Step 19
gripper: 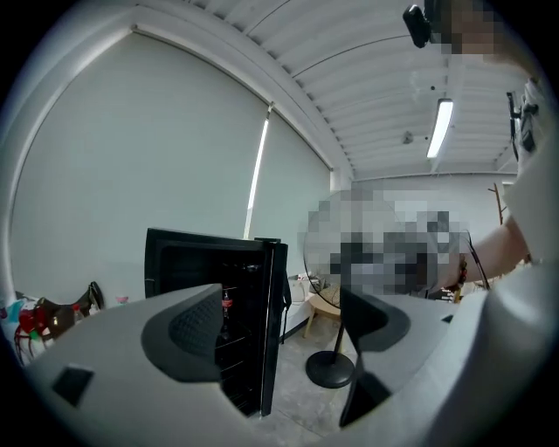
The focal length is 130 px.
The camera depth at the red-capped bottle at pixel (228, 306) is 0.50 m.
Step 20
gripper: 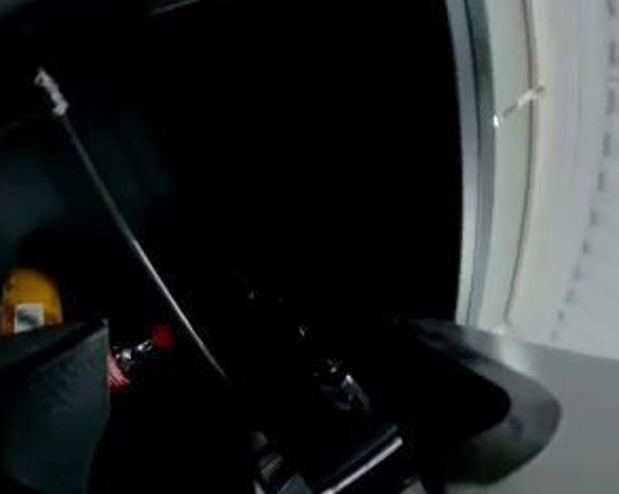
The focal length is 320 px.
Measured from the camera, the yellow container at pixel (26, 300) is 0.25 m away.
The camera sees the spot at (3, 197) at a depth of 0.25 m.
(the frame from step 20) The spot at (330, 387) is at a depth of 0.27 m.
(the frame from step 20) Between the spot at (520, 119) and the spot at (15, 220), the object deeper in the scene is the spot at (520, 119).
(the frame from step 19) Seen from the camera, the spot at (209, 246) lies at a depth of 0.31 m.
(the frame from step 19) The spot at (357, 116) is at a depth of 1.53 m.
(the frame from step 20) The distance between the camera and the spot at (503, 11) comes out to 1.02 m.
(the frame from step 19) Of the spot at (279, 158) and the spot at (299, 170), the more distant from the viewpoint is the spot at (299, 170).
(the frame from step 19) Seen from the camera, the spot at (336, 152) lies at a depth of 2.20 m.
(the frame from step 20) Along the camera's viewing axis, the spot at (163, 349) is 0.32 m out.
